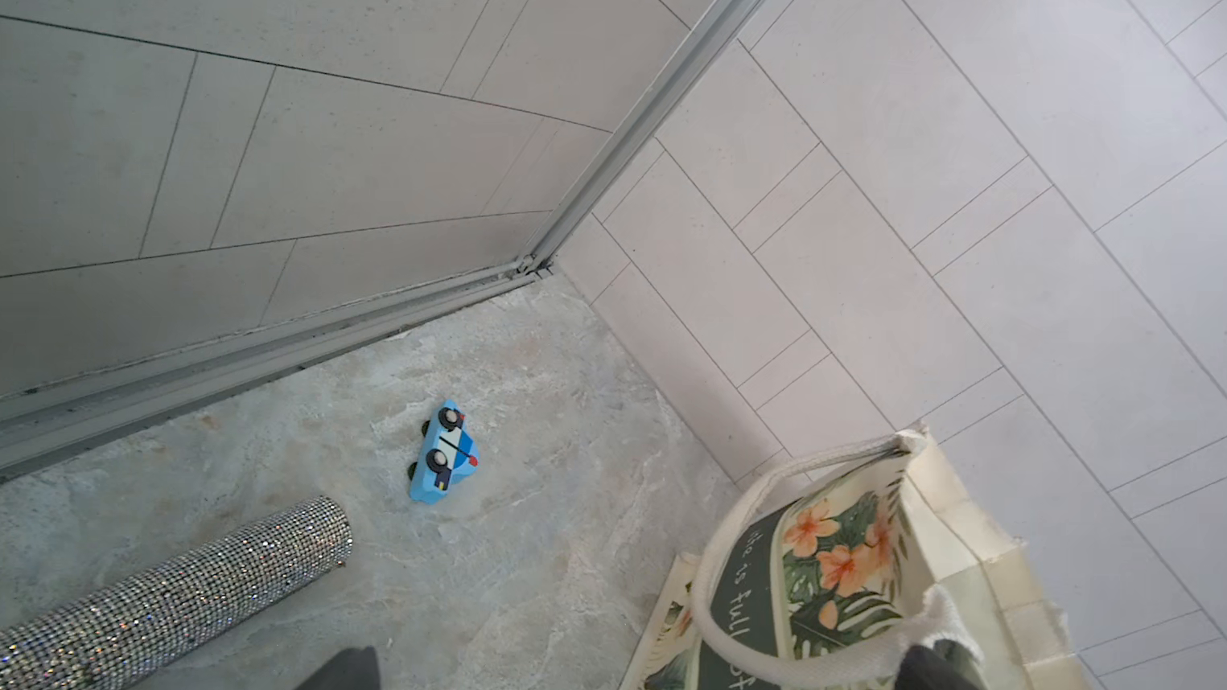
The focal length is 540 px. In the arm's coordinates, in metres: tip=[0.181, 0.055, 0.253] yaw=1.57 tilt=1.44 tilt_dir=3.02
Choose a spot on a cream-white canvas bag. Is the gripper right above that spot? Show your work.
Cream-white canvas bag: at (846, 579)
Spot straight below the gripper: below the image
Gap right in the image ~ 0.203 m
Gap up in the image ~ 0.122 m
Image right, in the arm's axes = (cos(yaw), sin(yaw)) = (cos(1.57), sin(1.57)) = (0.001, 1.000)
Image up, in the arm's axes = (-sin(yaw), cos(yaw)) = (-1.000, 0.001)
Move = gap right * image right + gap up * image up = 0.203 * (0.001, 1.000) + 0.122 * (-1.000, 0.001) = (-0.122, 0.203) m
New position = tip + move = (0.181, 0.055) + (-0.122, 0.203) = (0.059, 0.258) m
Distance to move = sqrt((-0.122)**2 + 0.203**2) = 0.237 m
Lined up (within 0.02 m)? 0.237 >= 0.02, so no
